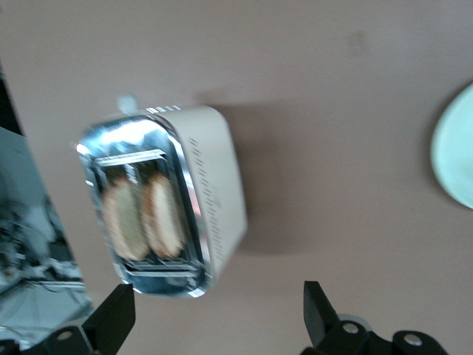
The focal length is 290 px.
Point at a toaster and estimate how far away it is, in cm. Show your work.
Pixel: (163, 180)
Endpoints: (144, 110), (197, 296)
Apparent size = sqrt((197 - 144)^2 + (296 - 110)^2) = 193 px
Physical size: about 24.6 cm
Depth = focal length * physical size / apparent size = 290 * 24.6 / 193 = 37.0 cm
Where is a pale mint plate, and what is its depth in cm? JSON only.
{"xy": [452, 140], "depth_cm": 39.0}
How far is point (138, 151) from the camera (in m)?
0.335
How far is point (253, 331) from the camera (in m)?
0.607
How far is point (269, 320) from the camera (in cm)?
58.5
